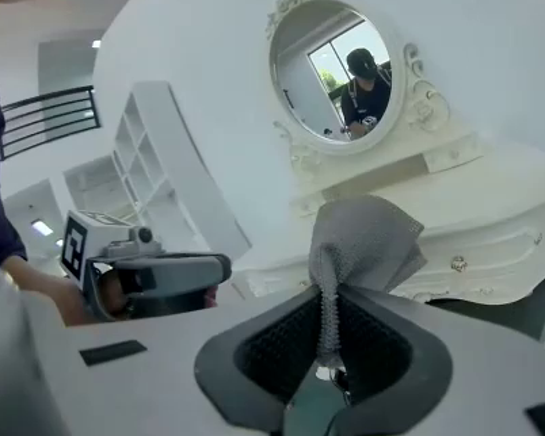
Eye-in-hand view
1. Estimate the true distance between the spot at 216,248 and the cloth located at 359,236. [centimetres] Number only.
122.4
2. Estimate the true distance between the spot at 449,42 and the spot at 266,77. [centimetres] Number only.
70.7
3. Estimate the true distance between the spot at 218,243 and the spot at 232,37. [centimetres] Number only.
111.1
4. Estimate the true distance between the spot at 500,136 and the spot at 195,58. [centimetres] Number only.
148.8
5. Quick one: depth of the cloth located at 359,236 (centimetres)? Number only.
11.0
6. Estimate depth: the spot at 500,136. [centimetres] Number only.
35.4
7. Say which is more distant from the camera: the spot at 232,37 or the spot at 195,58.
spot at 195,58
8. What is the distance between the camera and the spot at 266,77 (centimetres)? Number only.
74.1
